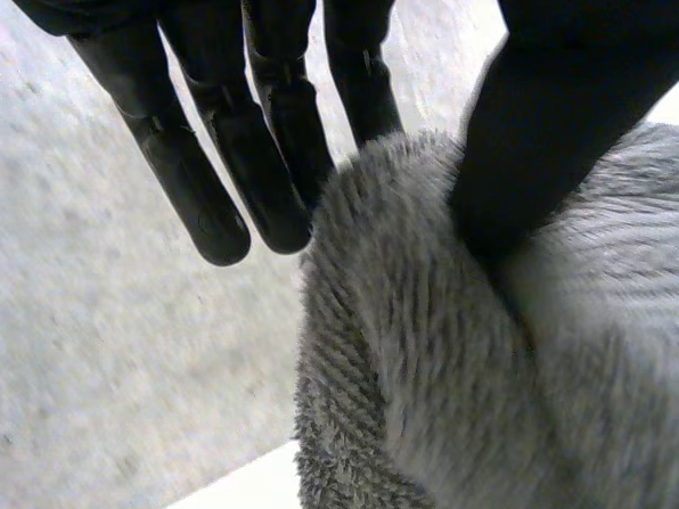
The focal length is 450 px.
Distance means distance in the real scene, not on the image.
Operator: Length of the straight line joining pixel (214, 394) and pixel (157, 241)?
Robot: 9.5 in.
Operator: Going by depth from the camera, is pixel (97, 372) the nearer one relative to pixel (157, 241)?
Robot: Yes.
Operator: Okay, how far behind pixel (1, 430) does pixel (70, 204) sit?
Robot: 3.9 in.
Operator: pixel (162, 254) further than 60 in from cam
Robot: No.
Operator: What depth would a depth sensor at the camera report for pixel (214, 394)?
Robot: 26.1 in.
